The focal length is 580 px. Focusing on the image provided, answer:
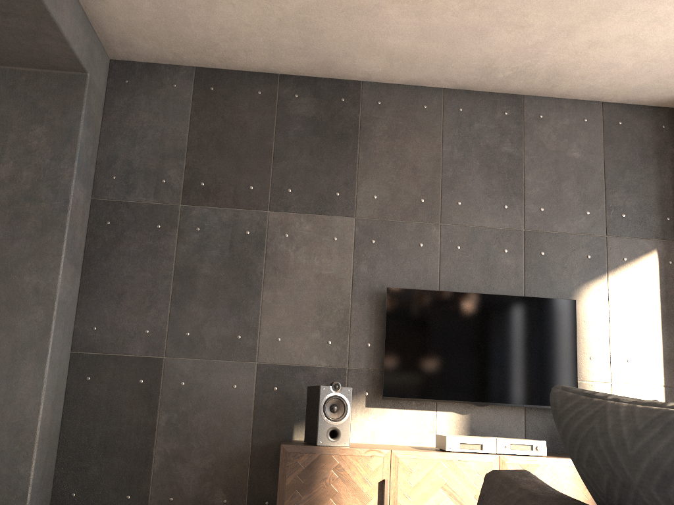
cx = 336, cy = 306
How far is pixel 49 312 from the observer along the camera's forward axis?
3399mm

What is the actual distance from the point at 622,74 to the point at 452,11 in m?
1.35

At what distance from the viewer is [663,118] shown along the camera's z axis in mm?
4226

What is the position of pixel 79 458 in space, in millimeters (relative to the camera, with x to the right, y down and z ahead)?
(-1574, 935, 3550)

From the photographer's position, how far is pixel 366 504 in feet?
10.2

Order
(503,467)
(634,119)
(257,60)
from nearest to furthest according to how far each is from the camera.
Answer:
(503,467)
(257,60)
(634,119)

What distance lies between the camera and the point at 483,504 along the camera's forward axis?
0.64m

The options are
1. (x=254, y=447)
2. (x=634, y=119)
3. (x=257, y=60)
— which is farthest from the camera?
(x=634, y=119)

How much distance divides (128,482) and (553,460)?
2.50 metres

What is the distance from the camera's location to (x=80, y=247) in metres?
3.71

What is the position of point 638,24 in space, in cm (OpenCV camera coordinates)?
(175, -164, 339)

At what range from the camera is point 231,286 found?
3797mm

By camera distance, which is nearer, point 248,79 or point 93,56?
point 93,56

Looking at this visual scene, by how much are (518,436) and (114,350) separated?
2.64m

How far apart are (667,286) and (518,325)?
1.14m

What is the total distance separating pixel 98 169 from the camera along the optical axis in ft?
12.7

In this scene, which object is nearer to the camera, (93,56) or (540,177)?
(93,56)

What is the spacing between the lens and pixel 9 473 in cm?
323

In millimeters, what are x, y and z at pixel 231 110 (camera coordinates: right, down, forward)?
(-729, -1352, 4013)

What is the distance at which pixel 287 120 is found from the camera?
403 centimetres

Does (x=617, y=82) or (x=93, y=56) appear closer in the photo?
(x=93, y=56)

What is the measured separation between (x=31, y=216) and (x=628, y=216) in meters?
3.92

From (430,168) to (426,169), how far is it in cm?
3
